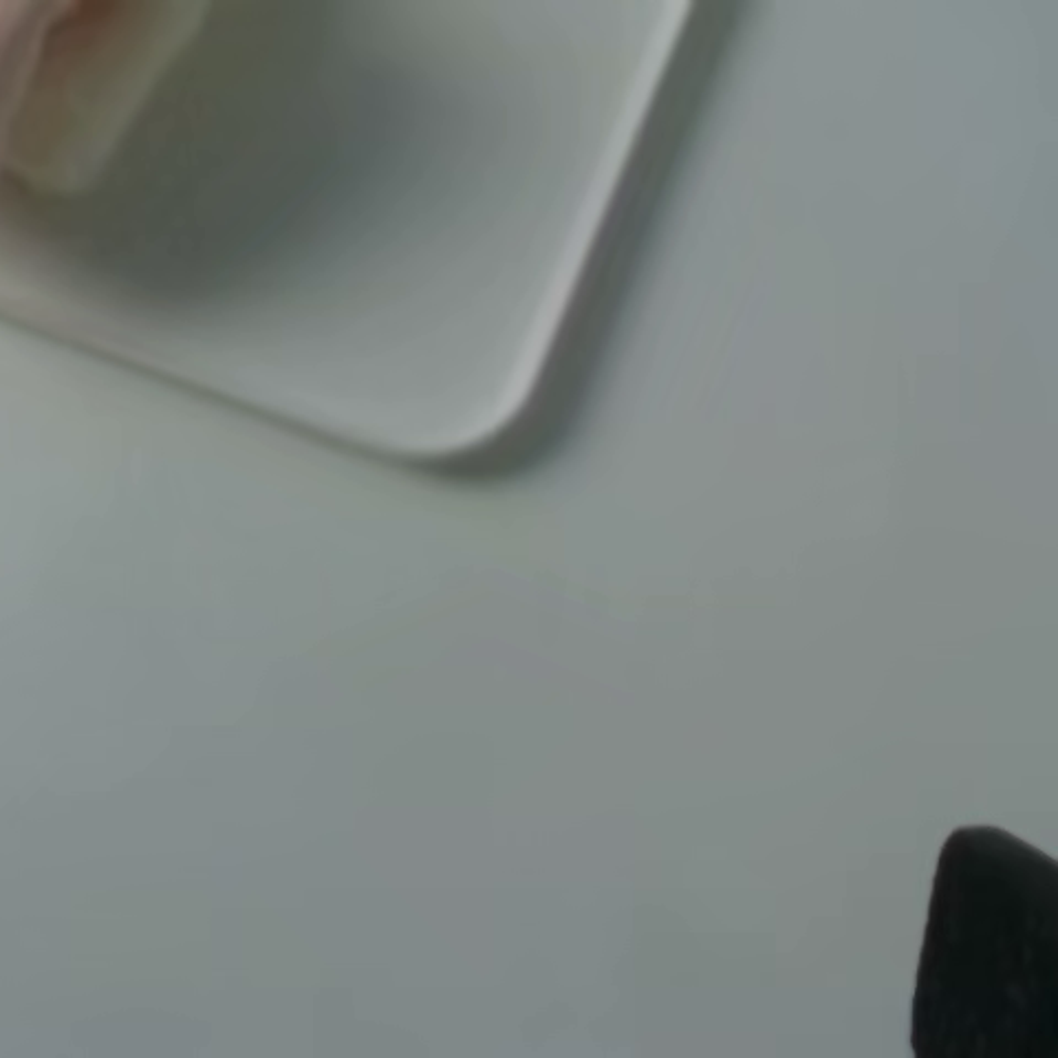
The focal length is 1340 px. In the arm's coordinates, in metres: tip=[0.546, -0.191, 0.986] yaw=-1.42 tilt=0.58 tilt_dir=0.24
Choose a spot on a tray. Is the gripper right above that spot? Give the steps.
Tray: pixel (340, 230)
Going straight down, the gripper lands at: (392, 810)
Offset right in the image ~ -0.013 m
Offset up in the image ~ 0.165 m
Image right, in the arm's axes = (cos(yaw), sin(yaw)) = (cos(-1.42), sin(-1.42)) = (0.150, -0.989)
Image up, in the arm's axes = (-sin(yaw), cos(yaw)) = (0.989, 0.150)
Move = offset right * image right + offset up * image up = -0.013 * (0.150, -0.989) + 0.165 * (0.989, 0.150) = (0.161, 0.038) m
Goal = tip + move = (0.546, -0.191) + (0.161, 0.038) = (0.707, -0.153) m
Length of the move = sqrt(0.161**2 + 0.038**2) = 0.165 m
Lined up (within 0.02 m)? 0.165 >= 0.02, so no
